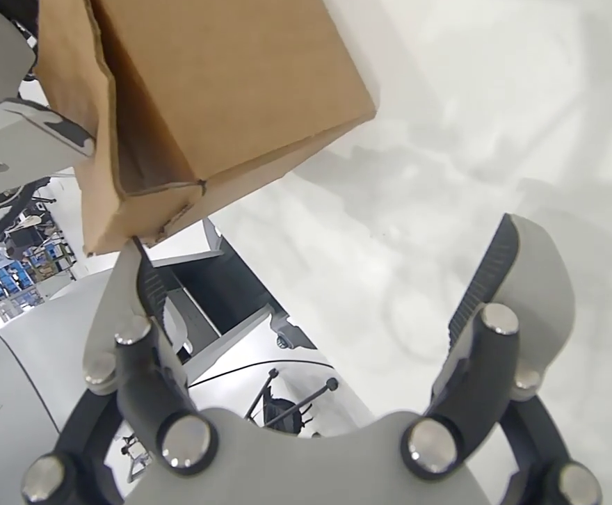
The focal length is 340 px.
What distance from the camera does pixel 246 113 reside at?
9.1 centimetres

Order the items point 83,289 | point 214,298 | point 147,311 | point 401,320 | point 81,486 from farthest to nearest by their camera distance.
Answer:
point 214,298
point 83,289
point 401,320
point 147,311
point 81,486

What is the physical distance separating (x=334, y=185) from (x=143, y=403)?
0.400 feet

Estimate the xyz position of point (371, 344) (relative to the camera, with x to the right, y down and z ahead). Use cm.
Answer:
(4.2, 5.6, 20.9)

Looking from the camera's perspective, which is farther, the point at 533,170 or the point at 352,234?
the point at 352,234

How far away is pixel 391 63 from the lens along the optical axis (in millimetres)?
116

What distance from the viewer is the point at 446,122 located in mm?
115

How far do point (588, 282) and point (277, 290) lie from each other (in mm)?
180

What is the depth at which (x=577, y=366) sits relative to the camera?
13.2 cm

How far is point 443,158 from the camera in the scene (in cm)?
12.3

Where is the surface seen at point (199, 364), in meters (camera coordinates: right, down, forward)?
(-0.177, 0.192, 0.582)

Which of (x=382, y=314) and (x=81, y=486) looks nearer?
(x=81, y=486)

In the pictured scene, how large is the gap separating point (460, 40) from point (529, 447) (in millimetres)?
112

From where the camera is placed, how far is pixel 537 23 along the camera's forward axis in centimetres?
8.6

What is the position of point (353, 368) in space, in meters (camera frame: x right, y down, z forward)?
(0.034, 0.079, 0.237)

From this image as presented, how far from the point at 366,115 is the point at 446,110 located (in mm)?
28

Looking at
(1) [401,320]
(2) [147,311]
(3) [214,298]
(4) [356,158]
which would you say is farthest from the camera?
(3) [214,298]

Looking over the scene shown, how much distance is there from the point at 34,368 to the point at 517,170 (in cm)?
50.8

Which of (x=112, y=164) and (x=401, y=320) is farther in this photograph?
(x=401, y=320)

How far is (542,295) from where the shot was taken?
79 mm

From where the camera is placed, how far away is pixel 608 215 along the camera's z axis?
100 mm

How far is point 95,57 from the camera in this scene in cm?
7.6

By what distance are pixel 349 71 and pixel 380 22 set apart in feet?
0.063
